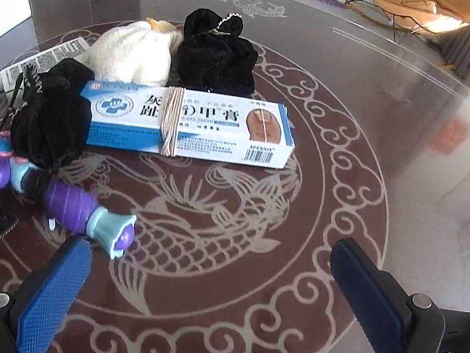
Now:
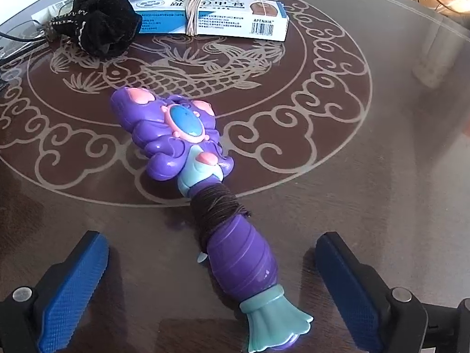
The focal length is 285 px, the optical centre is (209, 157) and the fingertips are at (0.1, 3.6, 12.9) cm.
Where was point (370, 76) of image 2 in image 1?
[387, 202]
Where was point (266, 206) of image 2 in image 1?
out of view
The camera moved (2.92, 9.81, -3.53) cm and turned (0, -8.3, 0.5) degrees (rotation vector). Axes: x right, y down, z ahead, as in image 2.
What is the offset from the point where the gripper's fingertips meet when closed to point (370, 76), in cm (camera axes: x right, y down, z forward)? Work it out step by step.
Match in image 1: (387, 202)
Lens distortion: too large to triangulate
Depth by eye ≈ 19.7 cm
Right of the camera ≈ 13.1 cm
Down from the camera ≈ -6.5 cm
From the fingertips = (right, down, depth) - fingertips = (13.1, -6.5, 19.7) - (0.1, 3.6, 12.9) = (13.0, -10.1, 6.8) cm
If I closed now, would that point be between the fingertips? no
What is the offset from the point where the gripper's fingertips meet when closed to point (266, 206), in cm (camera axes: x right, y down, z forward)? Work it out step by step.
Match in image 1: out of view, so can't triangulate
Depth by eye ≈ 13.2 cm
Right of the camera = (x - centre x) * depth / focal length = (266 - 209) * 13.2 / 285 = 2.6 cm
Down from the camera = (y - centre y) * depth / focal length = (206 - 157) * 13.2 / 285 = 2.3 cm
From the fingertips = (right, down, depth) - fingertips = (2.6, 2.3, 13.2) - (0.1, 3.6, 12.9) = (2.5, -1.3, 0.3) cm
If I closed now, would that point be between the fingertips? maybe
